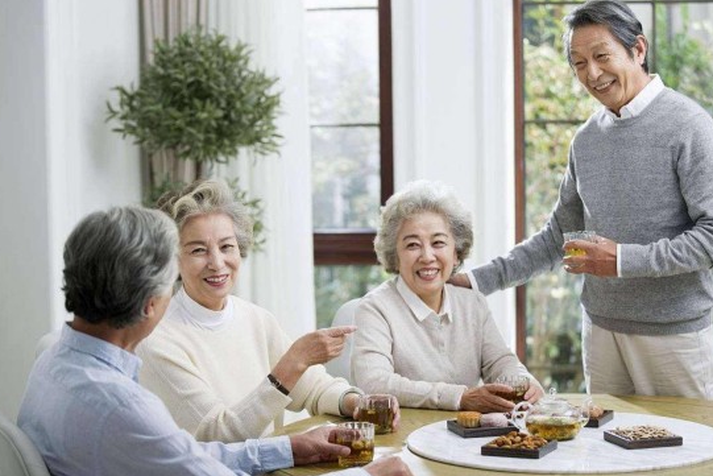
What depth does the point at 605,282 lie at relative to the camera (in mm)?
3228

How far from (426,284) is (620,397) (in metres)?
0.59

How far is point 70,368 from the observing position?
6.09 ft

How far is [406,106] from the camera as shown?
15.6 feet

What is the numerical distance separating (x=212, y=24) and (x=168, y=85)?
0.48 meters

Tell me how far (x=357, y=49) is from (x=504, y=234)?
1030mm

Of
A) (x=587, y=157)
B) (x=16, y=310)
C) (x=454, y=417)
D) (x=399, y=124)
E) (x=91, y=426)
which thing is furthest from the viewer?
(x=399, y=124)

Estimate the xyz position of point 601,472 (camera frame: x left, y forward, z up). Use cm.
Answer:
(-46, 217, -44)

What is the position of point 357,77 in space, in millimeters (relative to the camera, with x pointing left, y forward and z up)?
(-6, 4994, 693)

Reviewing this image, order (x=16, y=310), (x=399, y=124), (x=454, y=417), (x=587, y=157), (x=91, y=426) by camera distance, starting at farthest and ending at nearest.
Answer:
(x=399, y=124) > (x=16, y=310) > (x=587, y=157) > (x=454, y=417) > (x=91, y=426)

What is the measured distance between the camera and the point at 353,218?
16.5 feet

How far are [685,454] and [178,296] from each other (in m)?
1.25

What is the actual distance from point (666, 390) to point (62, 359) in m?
1.86

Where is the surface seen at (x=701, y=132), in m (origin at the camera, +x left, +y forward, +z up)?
(-0.93, 3.12, 0.28)

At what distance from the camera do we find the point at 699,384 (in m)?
3.14

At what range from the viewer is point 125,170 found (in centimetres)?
465

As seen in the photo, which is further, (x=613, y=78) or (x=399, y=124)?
(x=399, y=124)

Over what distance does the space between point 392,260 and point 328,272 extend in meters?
1.88

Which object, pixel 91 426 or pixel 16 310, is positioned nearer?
pixel 91 426

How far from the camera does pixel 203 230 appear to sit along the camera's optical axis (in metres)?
2.83

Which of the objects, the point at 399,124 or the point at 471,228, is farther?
the point at 399,124

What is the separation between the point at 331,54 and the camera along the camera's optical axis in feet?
16.4

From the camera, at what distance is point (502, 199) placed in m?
4.71
